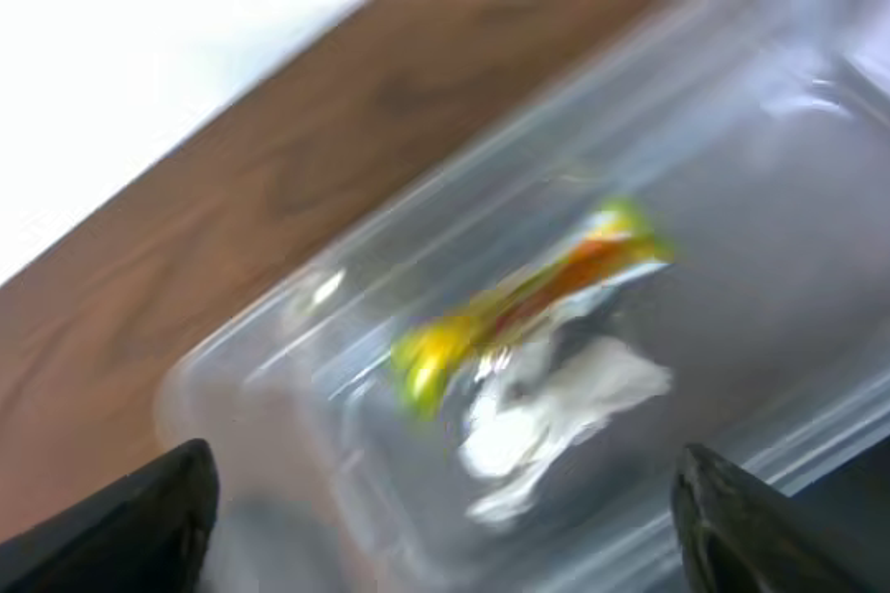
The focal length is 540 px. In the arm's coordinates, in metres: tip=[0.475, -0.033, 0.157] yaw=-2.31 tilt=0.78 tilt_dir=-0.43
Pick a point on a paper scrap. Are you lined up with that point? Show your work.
Paper scrap: pixel (559, 414)
Going straight down, the gripper lands at: (536, 474)
Offset right in the picture ~ 0.011 m
Offset up in the picture ~ 0.025 m
Picture right, in the arm's axes = (cos(yaw), sin(yaw)) = (cos(-2.31), sin(-2.31)) = (-0.674, -0.739)
Picture up, in the arm's axes = (-sin(yaw), cos(yaw)) = (0.739, -0.674)
Move = offset right * picture right + offset up * picture up = 0.011 * (-0.674, -0.739) + 0.025 * (0.739, -0.674) = (0.011, -0.025) m
New position = tip + move = (0.475, -0.033) + (0.011, -0.025) = (0.486, -0.058) m
Distance to move = sqrt(0.011**2 + (-0.025)**2) = 0.027 m
Lined up (within 0.02 m)? 0.027 >= 0.02, so no
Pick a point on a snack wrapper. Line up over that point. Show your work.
Snack wrapper: pixel (526, 313)
Going straight down, the gripper lands at: (536, 474)
Offset right in the picture ~ 0.000 m
Offset up in the picture ~ 0.069 m
Picture right, in the arm's axes = (cos(yaw), sin(yaw)) = (cos(-2.31), sin(-2.31)) = (-0.674, -0.739)
Picture up, in the arm's axes = (-sin(yaw), cos(yaw)) = (0.739, -0.674)
Move = offset right * picture right + offset up * picture up = 0.000 * (-0.674, -0.739) + 0.069 * (0.739, -0.674) = (0.051, -0.047) m
New position = tip + move = (0.475, -0.033) + (0.051, -0.047) = (0.526, -0.080) m
Distance to move = sqrt(0.051**2 + (-0.047)**2) = 0.069 m
Lined up before the move (within 0.02 m)? 0.069 >= 0.02, so no
